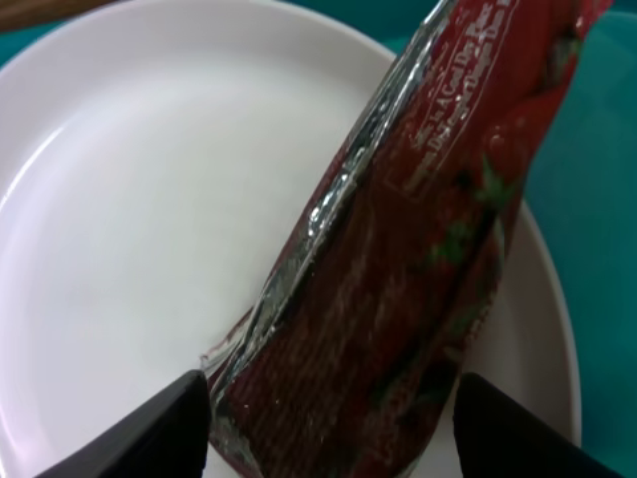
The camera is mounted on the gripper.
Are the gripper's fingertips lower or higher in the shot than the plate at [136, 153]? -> The gripper's fingertips are lower in the shot.
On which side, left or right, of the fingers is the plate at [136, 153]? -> That's left.
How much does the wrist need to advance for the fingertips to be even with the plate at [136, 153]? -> 5.4cm from the fingertips.
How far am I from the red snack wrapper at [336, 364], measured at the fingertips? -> Looks like 1.7cm.
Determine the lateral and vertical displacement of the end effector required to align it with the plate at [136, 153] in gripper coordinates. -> The gripper should go 5.8cm left and 4.1cm up.
